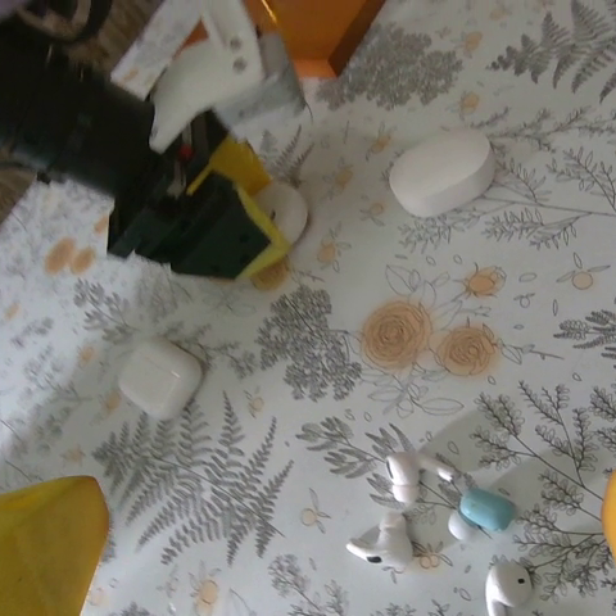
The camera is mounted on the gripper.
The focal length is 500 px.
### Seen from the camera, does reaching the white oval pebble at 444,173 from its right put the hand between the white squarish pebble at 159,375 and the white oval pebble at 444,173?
No.

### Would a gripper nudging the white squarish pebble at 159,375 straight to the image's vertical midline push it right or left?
Right.

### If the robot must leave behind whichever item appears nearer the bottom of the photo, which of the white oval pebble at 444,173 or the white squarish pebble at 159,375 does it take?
The white oval pebble.

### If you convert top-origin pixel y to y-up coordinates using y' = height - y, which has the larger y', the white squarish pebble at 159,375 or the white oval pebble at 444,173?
The white oval pebble.

